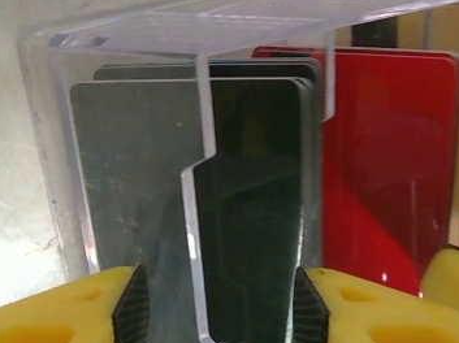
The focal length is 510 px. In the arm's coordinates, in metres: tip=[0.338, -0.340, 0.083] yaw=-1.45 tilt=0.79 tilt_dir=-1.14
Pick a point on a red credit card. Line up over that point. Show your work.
Red credit card: pixel (390, 135)
Going straight down, the gripper lands at: (77, 206)
Error right in the picture ~ 0.062 m
Error up in the picture ~ 0.017 m
Picture right, in the arm's axes = (cos(yaw), sin(yaw)) = (cos(-1.45), sin(-1.45)) = (0.121, -0.993)
Picture up, in the arm's axes = (-sin(yaw), cos(yaw)) = (0.993, 0.121)
Move = error right * picture right + error up * picture up = 0.062 * (0.121, -0.993) + 0.017 * (0.993, 0.121) = (0.024, -0.060) m
Goal = tip + move = (0.338, -0.340) + (0.024, -0.060) = (0.362, -0.400) m
Length of the move = sqrt(0.024**2 + (-0.060)**2) = 0.065 m
Lined up before the move (within 0.02 m)? 0.065 >= 0.02, so no
